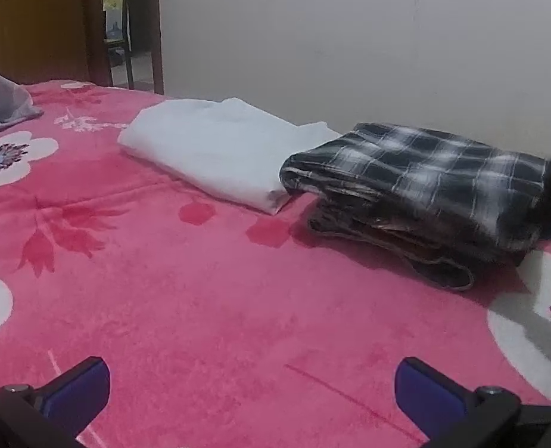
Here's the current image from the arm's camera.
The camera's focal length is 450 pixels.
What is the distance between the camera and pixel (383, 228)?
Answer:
roughly 36.4 cm
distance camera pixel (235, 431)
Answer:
roughly 24.2 cm
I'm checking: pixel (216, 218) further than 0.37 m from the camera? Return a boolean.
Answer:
true
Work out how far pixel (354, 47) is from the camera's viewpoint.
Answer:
roughly 134.4 cm
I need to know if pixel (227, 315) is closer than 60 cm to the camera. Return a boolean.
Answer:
true
